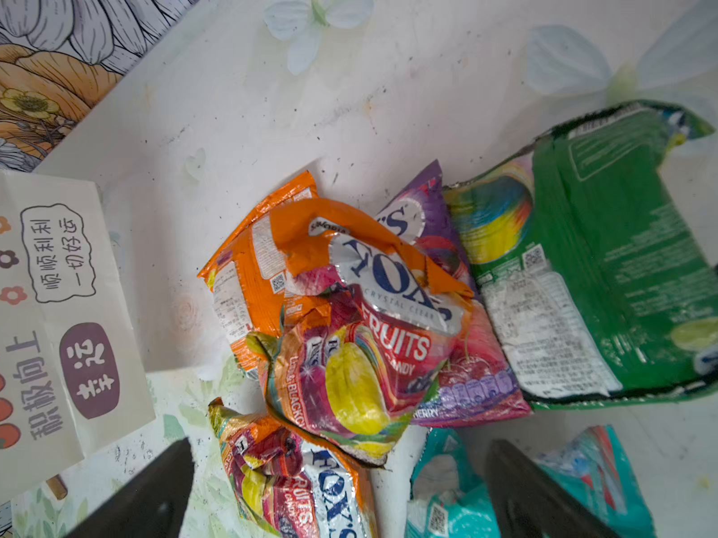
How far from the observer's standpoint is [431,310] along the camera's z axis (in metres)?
0.15

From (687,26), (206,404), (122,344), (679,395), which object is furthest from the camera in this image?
(206,404)

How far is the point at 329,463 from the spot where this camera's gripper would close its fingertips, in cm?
14.2

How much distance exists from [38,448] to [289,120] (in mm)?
310

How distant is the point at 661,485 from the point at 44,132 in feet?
2.70

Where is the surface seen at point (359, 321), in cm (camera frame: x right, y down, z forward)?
(0.0, 3.0, 17.6)

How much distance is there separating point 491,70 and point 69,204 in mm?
349

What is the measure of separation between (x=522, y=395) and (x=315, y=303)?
12.3 cm

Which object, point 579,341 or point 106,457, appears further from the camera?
point 106,457

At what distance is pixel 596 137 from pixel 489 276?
0.08 meters

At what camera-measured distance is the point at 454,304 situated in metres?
0.17

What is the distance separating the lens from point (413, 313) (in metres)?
0.14

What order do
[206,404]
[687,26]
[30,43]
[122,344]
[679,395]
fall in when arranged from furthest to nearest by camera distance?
1. [30,43]
2. [206,404]
3. [122,344]
4. [687,26]
5. [679,395]

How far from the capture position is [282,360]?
0.526 feet

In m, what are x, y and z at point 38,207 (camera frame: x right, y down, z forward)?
(-0.261, -0.047, 0.230)

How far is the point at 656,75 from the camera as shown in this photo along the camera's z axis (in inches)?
7.34

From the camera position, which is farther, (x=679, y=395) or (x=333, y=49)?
(x=333, y=49)

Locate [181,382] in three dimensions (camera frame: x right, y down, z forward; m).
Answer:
(-0.200, 0.120, 0.321)

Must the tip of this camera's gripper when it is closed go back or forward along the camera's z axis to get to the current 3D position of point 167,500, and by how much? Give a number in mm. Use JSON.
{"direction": "back", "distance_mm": 20}

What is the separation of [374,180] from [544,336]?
0.16 metres

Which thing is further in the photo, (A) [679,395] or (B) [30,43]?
(B) [30,43]

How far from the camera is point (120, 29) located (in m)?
0.38

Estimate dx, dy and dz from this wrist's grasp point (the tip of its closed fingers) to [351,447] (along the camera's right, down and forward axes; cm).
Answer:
(0.3, 4.0, 7.6)

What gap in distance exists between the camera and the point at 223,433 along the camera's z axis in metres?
0.23

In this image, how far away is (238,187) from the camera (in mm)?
305

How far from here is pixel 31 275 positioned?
21.7 centimetres

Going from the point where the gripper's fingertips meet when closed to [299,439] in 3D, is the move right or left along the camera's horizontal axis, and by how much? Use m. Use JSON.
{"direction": "left", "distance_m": 0.037}
